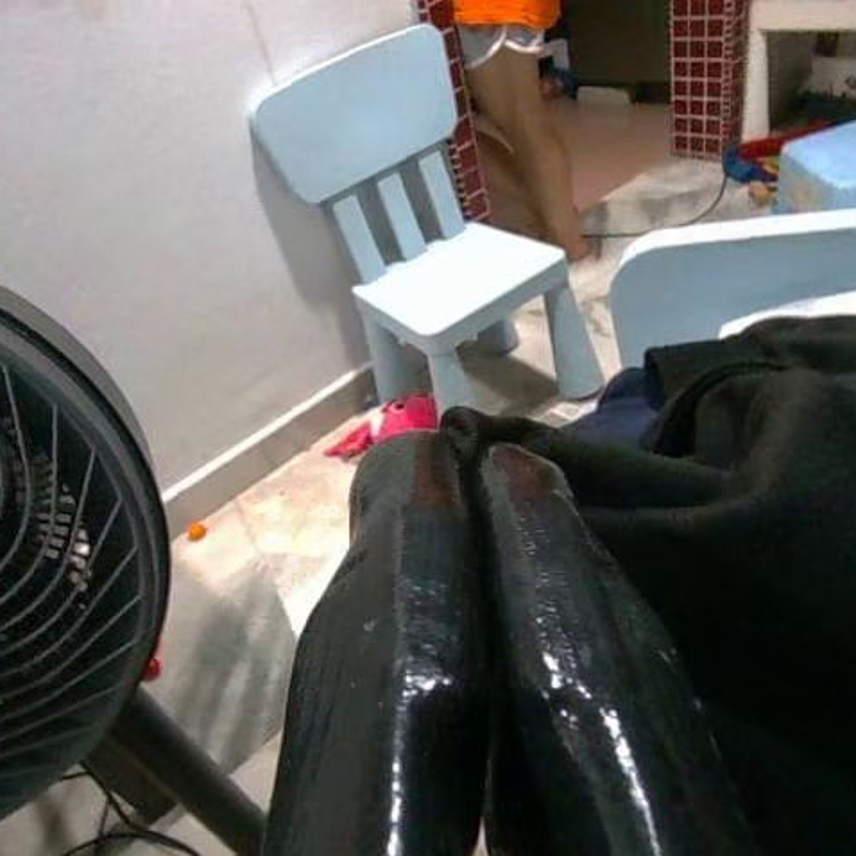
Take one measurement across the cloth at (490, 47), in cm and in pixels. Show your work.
Real size: about 14.9 cm
Endpoints: (461, 47), (541, 47)
Size in the image = 541 - 461 = 80 px
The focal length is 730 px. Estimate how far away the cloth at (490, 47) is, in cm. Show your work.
Depth = focal length * real size / size in the image = 730 * 14.9 / 80 = 136.0 cm
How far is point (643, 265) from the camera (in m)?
0.464
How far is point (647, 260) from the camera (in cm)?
46.2
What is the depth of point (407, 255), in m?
1.331
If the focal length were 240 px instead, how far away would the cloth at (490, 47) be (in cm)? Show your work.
Depth = focal length * real size / size in the image = 240 * 14.9 / 80 = 44.7 cm
